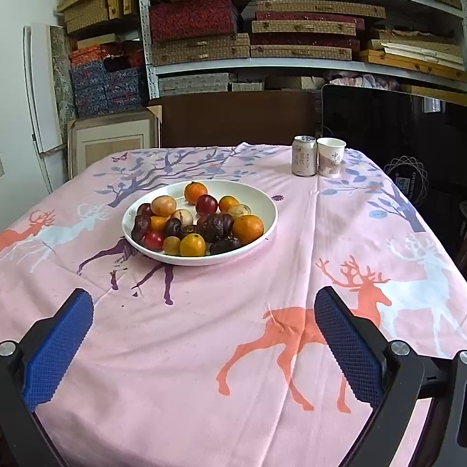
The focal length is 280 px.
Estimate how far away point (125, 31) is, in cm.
161.5
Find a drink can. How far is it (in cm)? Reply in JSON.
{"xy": [304, 154], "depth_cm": 61.8}
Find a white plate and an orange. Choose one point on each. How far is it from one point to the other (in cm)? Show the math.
White plate: at (261, 205), depth ~ 48.3 cm
Orange: at (247, 227), depth ~ 38.8 cm
Offset across the image ~ 5.3 cm
Depth offset = 48.3 - 38.8 = 9.5 cm
Distance = sqrt(offset across the image**2 + depth offset**2) = sqrt(5.3**2 + 9.5**2) = 10.9 cm
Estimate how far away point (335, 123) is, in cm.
118.5
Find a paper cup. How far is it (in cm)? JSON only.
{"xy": [332, 148], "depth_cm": 58.1}
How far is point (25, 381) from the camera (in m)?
0.058
